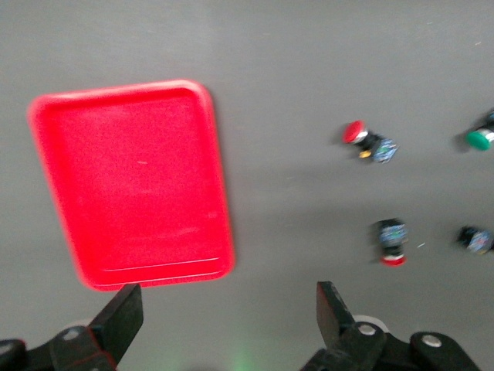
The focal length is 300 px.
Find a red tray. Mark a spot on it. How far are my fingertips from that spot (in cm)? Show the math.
Where the fingertips would meet: at (230, 302), depth ≈ 16.4 cm
Red tray: at (131, 181), depth ≈ 49.3 cm
Forward = object depth - fingertip depth = 49.3 - 16.4 = 32.9 cm
Right of the fingertips ≈ -18.4 cm
Down from the fingertips ≈ -7.5 cm
Distance = √(forward² + right² + down²) = √(32.9² + (-18.4)² + (-7.5)²) = 38.4 cm
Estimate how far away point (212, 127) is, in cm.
44.9
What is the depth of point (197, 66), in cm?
44.7
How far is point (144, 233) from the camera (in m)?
0.522
